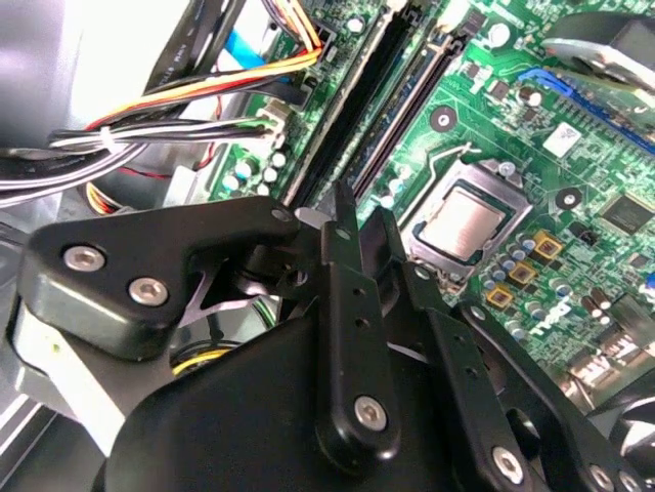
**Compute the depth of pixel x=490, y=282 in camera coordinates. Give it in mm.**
It's 214 mm away.

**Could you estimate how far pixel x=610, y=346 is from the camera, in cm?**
I'd say 23.3 cm.

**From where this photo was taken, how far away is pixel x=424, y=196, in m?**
Looks like 0.198 m.

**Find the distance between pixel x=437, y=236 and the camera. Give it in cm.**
Somewhere near 20.6 cm.

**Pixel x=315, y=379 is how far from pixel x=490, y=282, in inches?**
My estimate is 6.5 in.

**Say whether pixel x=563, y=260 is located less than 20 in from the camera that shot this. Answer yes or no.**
Yes

